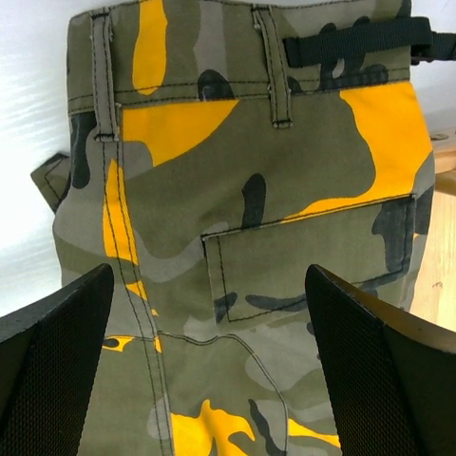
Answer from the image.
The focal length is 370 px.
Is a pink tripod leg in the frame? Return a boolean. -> false
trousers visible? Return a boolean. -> true
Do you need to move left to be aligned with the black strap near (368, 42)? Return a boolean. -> false
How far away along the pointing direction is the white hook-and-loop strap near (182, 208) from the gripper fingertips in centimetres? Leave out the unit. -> not in the image
